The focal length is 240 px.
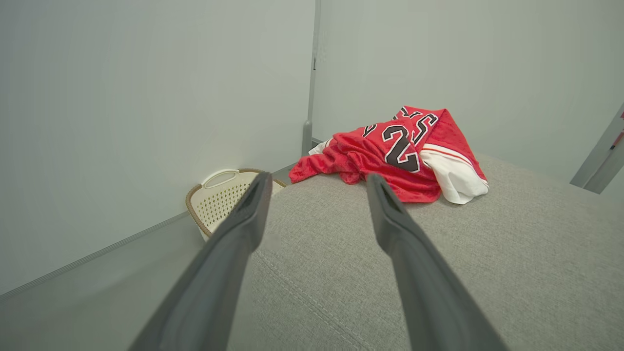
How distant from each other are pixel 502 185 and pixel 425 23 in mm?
594

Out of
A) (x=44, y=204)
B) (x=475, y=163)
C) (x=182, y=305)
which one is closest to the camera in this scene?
(x=182, y=305)

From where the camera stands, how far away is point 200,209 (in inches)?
26.09

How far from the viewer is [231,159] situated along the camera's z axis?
0.725 m

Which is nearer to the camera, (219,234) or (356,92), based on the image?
(219,234)

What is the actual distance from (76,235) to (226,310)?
0.660m

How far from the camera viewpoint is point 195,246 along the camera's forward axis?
0.673 metres

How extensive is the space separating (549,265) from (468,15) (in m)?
0.704

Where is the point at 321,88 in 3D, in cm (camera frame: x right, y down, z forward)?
(4.5, -34.8, 104.9)

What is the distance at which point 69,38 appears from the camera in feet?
1.237

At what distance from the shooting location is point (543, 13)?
562mm

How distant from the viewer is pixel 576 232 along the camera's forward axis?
291 mm

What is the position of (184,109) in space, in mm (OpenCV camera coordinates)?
(-304, -139, 565)

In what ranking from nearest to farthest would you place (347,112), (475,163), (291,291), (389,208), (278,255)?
1. (389,208)
2. (291,291)
3. (278,255)
4. (475,163)
5. (347,112)

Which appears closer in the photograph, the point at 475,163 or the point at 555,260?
the point at 555,260

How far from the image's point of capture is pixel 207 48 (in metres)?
0.552

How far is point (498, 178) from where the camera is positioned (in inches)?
15.52

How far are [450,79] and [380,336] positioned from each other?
78.3 centimetres

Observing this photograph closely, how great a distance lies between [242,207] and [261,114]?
0.693m

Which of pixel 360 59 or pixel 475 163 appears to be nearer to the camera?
pixel 475 163

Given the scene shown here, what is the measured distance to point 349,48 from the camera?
2.974 feet

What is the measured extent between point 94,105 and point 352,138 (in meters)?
0.488

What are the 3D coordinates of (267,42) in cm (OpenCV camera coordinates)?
(-12.2, -35.0, 66.3)
